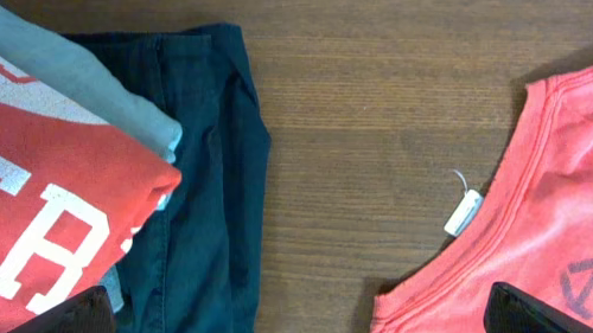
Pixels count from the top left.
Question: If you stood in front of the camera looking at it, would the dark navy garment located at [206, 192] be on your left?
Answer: no

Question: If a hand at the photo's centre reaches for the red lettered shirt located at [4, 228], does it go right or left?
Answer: left

